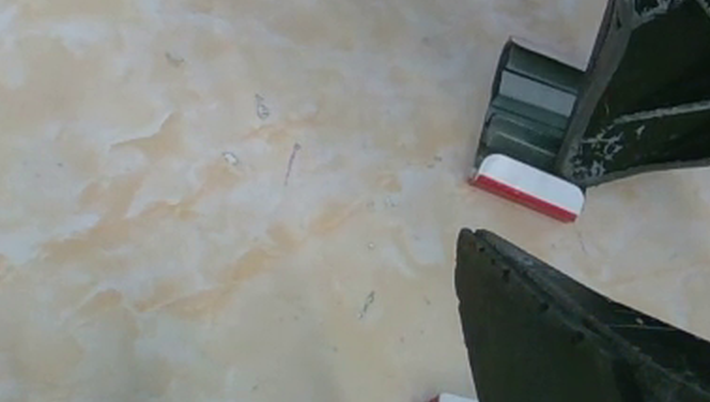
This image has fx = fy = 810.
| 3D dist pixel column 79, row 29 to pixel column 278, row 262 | 11.8 cm |
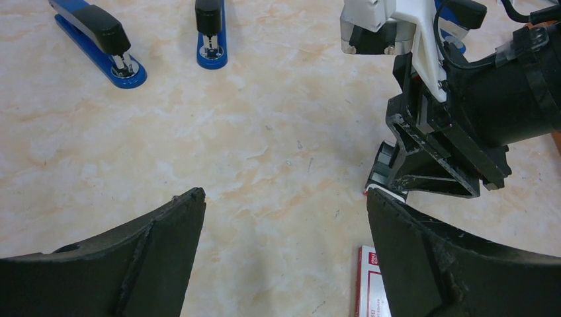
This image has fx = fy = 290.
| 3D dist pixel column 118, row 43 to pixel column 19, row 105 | 12.0 cm |
